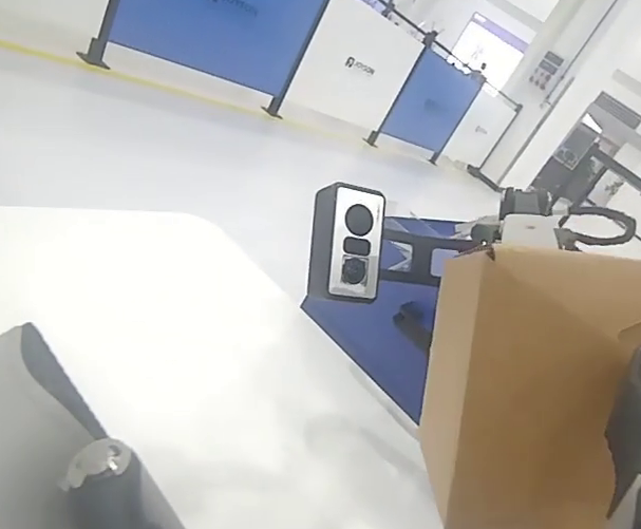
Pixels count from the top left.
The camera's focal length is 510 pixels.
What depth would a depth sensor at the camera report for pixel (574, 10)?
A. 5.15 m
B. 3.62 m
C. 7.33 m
A
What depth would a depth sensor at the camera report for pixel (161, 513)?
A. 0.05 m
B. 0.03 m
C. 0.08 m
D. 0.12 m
C
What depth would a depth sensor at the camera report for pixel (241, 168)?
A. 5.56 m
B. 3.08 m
B
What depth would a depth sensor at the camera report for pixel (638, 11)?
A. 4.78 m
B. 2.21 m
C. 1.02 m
A
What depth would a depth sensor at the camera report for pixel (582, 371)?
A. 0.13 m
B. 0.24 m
A
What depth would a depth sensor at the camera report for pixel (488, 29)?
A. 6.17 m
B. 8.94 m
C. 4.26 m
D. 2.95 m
A
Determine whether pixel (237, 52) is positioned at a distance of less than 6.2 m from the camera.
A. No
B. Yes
B
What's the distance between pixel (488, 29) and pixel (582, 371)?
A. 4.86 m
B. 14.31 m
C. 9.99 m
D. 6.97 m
D
